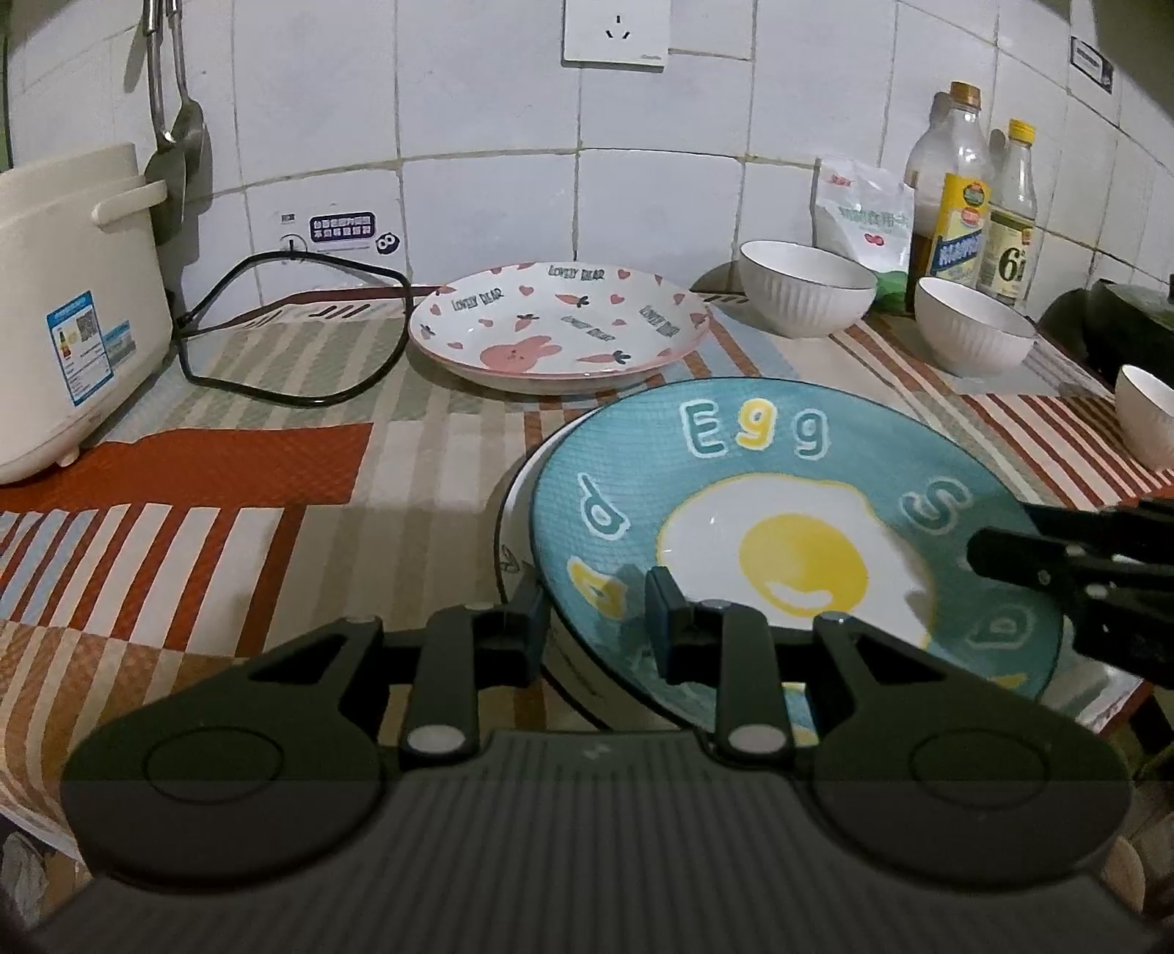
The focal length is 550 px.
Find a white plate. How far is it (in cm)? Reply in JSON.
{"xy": [532, 326], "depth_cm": 39.0}
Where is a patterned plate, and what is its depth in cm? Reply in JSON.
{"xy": [792, 501], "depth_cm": 21.6}
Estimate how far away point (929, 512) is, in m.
0.195
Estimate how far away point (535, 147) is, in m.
0.403
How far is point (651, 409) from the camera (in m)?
0.232
